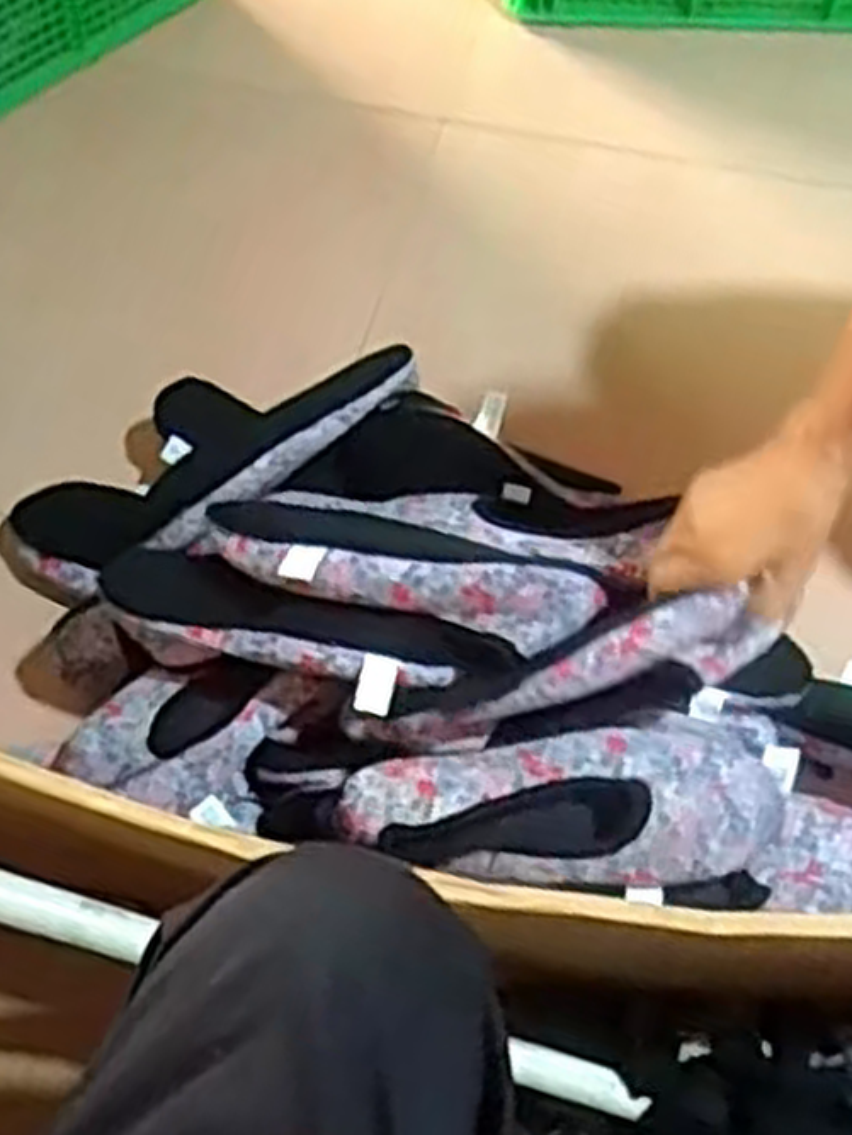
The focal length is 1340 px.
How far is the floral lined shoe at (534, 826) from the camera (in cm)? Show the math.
Edges: (345, 781), (775, 832)
True size parallel to the image plane ≈ 25.4 cm
Apparent size = √((775 - 345)² + (832 - 781)²) = 433 px
Depth = focal length · true size / apparent size = 1340 · 25.4 / 433 = 78.6 cm
